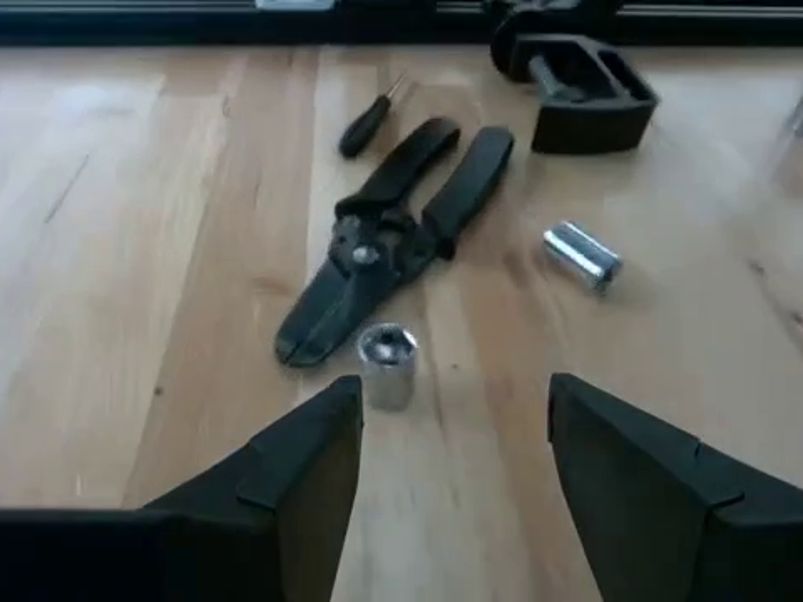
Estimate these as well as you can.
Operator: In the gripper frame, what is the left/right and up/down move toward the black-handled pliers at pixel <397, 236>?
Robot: left: 1.7 centimeters, up: 0.9 centimeters
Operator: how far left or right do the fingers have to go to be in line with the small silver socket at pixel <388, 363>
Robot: left: 1.7 centimeters
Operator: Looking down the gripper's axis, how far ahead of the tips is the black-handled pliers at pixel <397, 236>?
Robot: approx. 10.7 centimeters
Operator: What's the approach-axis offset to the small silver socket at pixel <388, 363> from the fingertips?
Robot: approx. 4.3 centimeters
